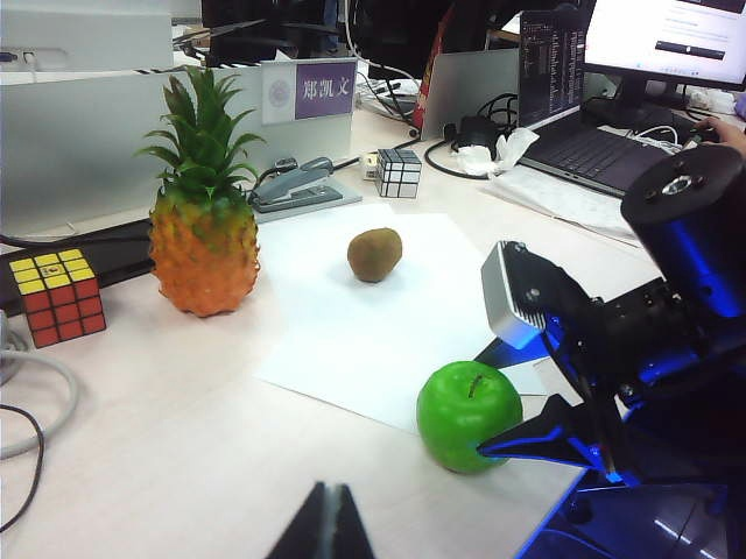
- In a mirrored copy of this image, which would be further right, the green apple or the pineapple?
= the pineapple
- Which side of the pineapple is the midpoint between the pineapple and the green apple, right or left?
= right
